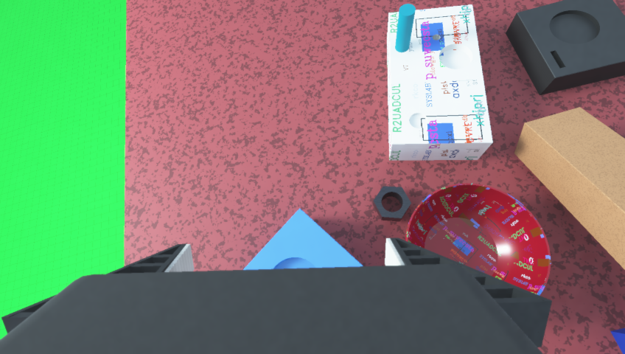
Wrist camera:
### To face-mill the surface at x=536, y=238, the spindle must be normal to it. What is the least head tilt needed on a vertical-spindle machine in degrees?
About 82 degrees

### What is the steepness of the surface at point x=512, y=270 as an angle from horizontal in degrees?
About 48 degrees

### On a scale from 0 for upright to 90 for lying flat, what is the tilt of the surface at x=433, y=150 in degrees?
About 0 degrees

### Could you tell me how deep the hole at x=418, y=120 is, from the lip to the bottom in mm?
About 4 mm

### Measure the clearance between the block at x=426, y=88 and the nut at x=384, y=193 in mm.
About 36 mm

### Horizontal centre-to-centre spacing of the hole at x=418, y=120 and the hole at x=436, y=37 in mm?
About 105 mm

